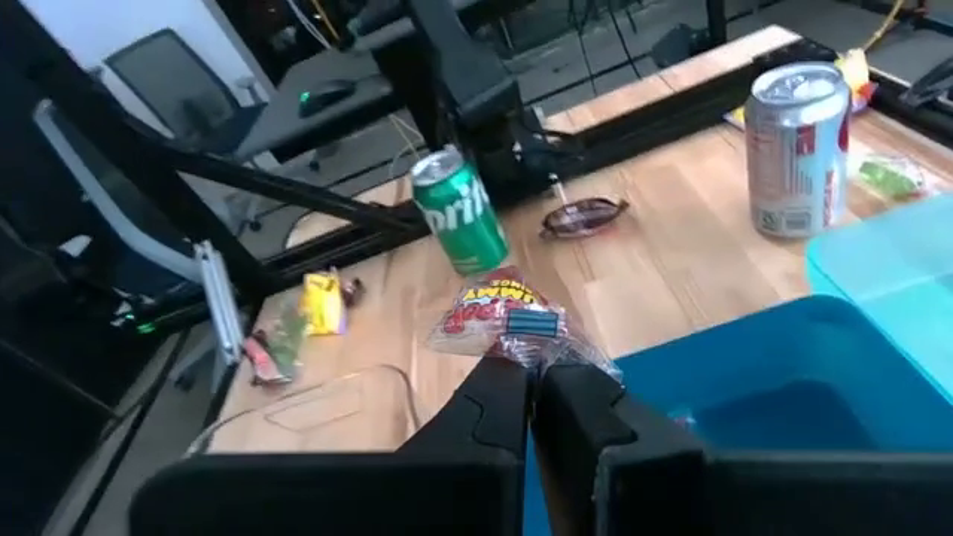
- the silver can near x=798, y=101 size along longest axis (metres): 0.128
